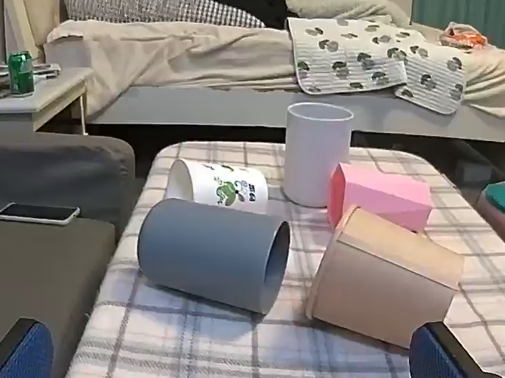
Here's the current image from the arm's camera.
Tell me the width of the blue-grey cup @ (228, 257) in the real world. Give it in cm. Just about 6.7cm.
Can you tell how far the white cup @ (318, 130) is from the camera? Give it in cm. Estimated at 45.4cm.
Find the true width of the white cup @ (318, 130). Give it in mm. It's about 67mm across.
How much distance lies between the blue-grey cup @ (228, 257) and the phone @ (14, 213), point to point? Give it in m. Close to 0.689m.
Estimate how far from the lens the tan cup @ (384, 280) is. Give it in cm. About 26.7cm.
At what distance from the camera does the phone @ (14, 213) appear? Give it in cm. It's about 84.3cm away.
